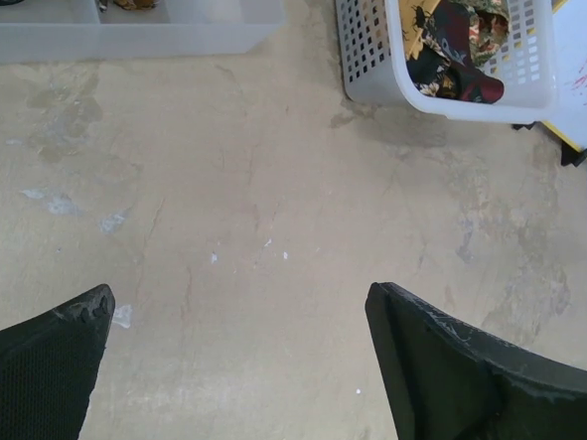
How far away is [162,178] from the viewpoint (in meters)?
0.330

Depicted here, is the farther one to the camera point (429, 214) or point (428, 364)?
point (429, 214)

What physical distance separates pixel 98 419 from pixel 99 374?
3.2cm

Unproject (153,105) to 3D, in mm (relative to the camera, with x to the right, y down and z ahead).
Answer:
(-110, -90, 329)

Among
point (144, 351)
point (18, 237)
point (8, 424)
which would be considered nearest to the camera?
point (8, 424)

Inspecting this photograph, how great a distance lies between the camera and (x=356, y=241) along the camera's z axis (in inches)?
17.49

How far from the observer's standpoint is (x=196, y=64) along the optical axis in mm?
352

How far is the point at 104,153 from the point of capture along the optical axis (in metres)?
0.307

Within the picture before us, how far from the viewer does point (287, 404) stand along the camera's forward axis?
38.8 cm

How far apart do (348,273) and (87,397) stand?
0.333 meters

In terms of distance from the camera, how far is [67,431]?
0.110 metres

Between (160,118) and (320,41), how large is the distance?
19.2 centimetres

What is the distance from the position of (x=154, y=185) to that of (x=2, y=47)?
13.1cm

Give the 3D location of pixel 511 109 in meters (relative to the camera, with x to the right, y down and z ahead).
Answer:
(0.211, -0.107, 0.424)

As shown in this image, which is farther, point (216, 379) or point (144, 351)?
point (216, 379)

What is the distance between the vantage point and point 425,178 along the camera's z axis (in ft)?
1.680

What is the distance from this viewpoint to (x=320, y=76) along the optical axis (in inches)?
16.85

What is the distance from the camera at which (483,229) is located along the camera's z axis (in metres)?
0.574

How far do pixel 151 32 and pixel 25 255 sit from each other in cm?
17.3

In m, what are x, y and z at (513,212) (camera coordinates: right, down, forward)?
(0.310, -0.011, 0.619)

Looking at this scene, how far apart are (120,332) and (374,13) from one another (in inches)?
13.22

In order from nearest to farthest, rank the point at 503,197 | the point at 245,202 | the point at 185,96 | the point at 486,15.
the point at 185,96
the point at 245,202
the point at 486,15
the point at 503,197
